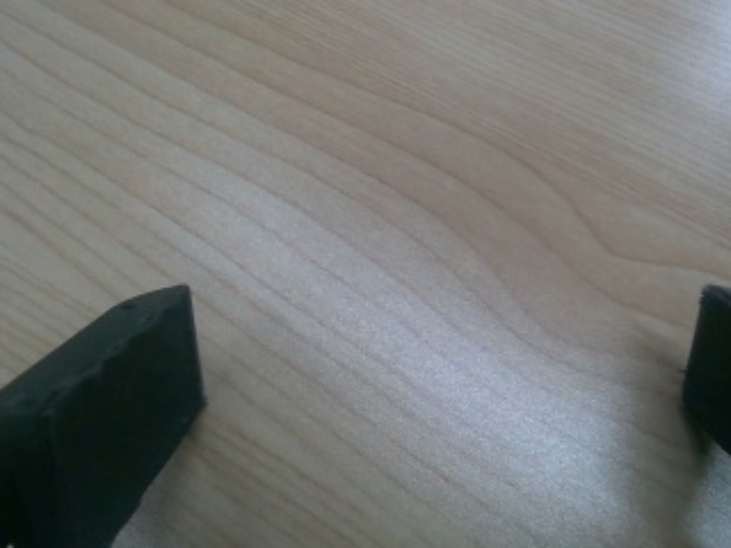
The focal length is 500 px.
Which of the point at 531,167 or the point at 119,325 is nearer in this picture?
the point at 119,325

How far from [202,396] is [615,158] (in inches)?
4.27

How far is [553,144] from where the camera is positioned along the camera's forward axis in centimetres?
12.1

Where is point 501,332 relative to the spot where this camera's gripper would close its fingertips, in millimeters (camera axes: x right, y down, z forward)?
(12, 6, -10)

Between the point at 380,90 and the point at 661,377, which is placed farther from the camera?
the point at 380,90

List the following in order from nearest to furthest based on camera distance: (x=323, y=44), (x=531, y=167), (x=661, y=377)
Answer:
(x=661, y=377)
(x=531, y=167)
(x=323, y=44)

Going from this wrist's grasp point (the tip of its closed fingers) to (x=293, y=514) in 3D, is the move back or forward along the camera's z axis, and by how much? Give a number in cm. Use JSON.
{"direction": "back", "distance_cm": 2.3}

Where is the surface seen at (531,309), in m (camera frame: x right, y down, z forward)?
(0.035, 0.007, 0.103)

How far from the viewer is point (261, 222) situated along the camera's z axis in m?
0.116

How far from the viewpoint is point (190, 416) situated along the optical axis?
9.0 centimetres

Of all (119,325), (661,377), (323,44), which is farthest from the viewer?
(323,44)

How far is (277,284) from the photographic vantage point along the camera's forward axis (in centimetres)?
10.9

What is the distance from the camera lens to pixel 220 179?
0.122 m

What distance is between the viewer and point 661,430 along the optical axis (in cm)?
9.1

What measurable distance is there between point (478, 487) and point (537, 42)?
0.390 feet

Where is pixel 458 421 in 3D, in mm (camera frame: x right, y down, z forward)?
(18, 28, 94)

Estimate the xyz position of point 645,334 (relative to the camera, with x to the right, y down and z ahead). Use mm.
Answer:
(58, 13, 99)

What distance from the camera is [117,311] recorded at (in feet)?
0.244

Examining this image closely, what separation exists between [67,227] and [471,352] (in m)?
0.096

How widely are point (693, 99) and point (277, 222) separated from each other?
0.113m

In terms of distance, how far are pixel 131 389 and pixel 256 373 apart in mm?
35

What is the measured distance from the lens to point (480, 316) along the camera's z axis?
0.103 meters

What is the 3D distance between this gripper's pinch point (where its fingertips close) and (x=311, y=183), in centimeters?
4.1

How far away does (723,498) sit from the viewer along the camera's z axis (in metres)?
0.085

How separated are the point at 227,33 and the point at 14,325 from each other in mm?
95

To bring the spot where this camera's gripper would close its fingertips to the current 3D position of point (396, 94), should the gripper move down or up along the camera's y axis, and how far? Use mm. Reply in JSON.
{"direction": "up", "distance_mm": 54}
